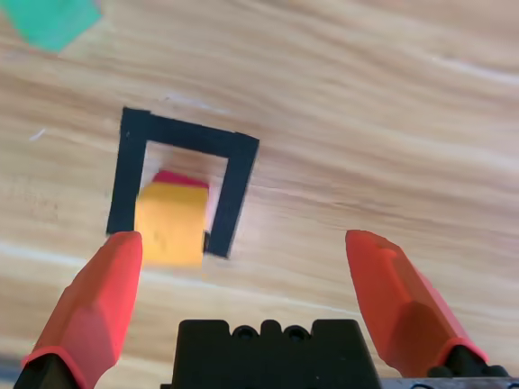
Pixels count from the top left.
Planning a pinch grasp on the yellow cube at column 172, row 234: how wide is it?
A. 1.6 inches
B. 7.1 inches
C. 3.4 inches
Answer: A.
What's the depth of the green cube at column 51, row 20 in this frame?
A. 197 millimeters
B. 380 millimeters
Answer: A.
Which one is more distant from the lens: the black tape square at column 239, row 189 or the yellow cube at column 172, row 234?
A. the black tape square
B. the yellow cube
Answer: A.
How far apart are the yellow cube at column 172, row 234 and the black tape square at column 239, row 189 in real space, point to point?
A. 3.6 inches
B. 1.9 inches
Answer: A.
